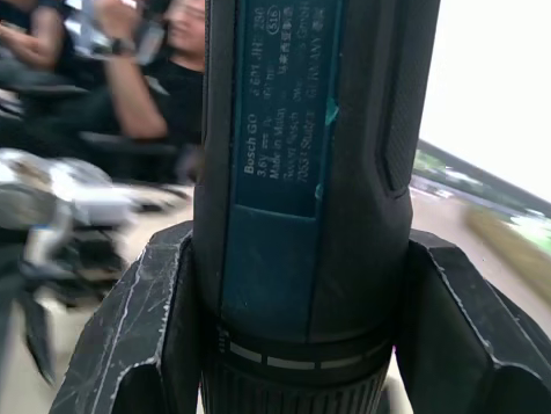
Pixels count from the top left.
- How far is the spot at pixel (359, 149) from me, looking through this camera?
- 6.2 cm
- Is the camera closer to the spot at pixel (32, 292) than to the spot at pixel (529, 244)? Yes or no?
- yes
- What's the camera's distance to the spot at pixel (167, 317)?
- 6.1 cm
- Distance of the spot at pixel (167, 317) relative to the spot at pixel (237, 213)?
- 1.8 cm
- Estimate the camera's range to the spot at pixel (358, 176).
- 6.4 cm
